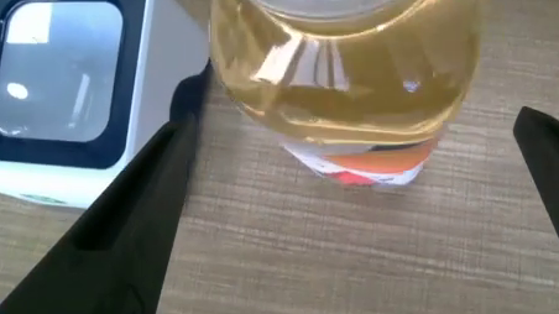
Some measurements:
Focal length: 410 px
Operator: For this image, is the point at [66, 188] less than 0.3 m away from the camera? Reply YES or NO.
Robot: YES
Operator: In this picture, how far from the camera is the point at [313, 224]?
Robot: Roughly 0.219 m
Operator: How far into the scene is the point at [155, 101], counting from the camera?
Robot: Roughly 0.195 m
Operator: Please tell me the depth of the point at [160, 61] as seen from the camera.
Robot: Roughly 0.197 m
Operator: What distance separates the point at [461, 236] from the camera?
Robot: Roughly 0.198 m
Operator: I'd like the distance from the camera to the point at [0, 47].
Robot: Roughly 0.212 m
